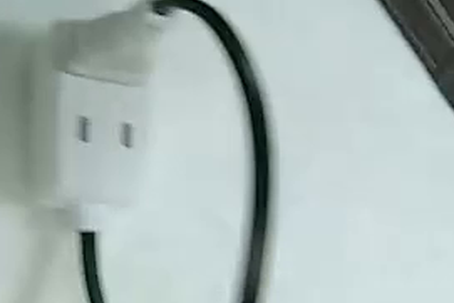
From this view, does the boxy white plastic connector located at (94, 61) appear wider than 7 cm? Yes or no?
no
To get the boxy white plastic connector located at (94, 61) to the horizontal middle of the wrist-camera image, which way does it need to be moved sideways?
right
